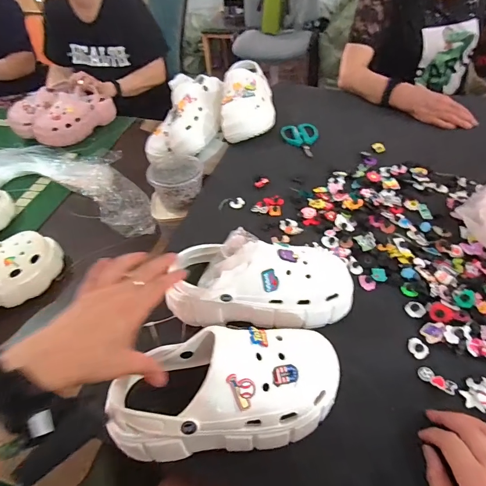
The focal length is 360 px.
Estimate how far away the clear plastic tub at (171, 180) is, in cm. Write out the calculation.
Edges: (146, 177), (203, 177)
Actual size across the line of sight: about 12.1 cm
Size in pixels = 203 - 146 = 57 px
Distance = focal length * actual size / size in pixels = 360 * 12.1 / 57 = 76.4 cm
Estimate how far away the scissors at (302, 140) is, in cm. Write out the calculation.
Edges: (281, 135), (319, 135)
Actual size across the line of sight: about 8.9 cm
Size in pixels = 319 - 281 = 38 px
Distance = focal length * actual size / size in pixels = 360 * 8.9 / 38 = 84.3 cm
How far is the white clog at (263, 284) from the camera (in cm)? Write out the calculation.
Edges: (166, 292), (353, 297)
Actual size across the line of sight: about 24.8 cm
Size in pixels = sqrt((353 - 166)^2 + (297 - 292)^2) = 187 px
Distance = focal length * actual size / size in pixels = 360 * 24.8 / 187 = 47.7 cm
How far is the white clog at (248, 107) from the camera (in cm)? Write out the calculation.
Edges: (246, 59), (246, 140)
Actual size across the line of sight: about 19.9 cm
Size in pixels = 140 - 59 = 81 px
Distance = focal length * actual size / size in pixels = 360 * 19.9 / 81 = 88.4 cm
